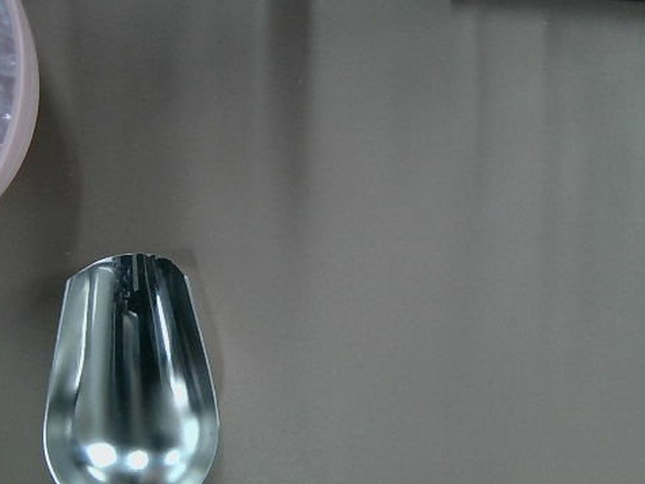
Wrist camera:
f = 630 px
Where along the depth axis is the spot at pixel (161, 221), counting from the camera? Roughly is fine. About 371 mm
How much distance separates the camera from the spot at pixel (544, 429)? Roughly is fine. About 394 mm
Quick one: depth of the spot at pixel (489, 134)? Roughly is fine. About 383 mm
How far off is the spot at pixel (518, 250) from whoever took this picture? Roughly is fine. About 386 mm
